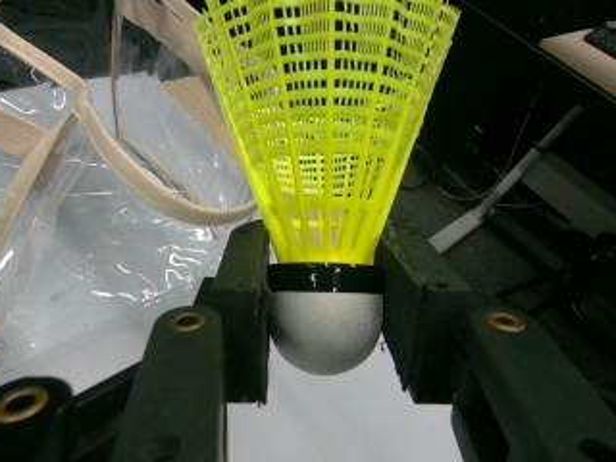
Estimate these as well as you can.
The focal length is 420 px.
Find out if the spot at (156,195) is farther than 7 centimetres from the camera
True or false?

true

Checking: how far is the spot at (443,206) from my camera right now? Roughly is fine. Say it as you would aloud.

one hundred sixty-three centimetres

Can you tell how far the spot at (91,278) is from the camera? Roughly is fine. Say it as you would aloud.

thirty-four centimetres

What's the z-distance of the spot at (141,101) from the camera? Roughly is fine. Say it as you would aloud.

fifty centimetres

what is distance of the spot at (489,60) to the camera
Roughly is fine. Say it as you would aloud.

one hundred fifty centimetres

Compute the depth of the spot at (522,178) in camera coordinates. Roughly is fine. Say it as you would aloud.

one hundred forty-six centimetres

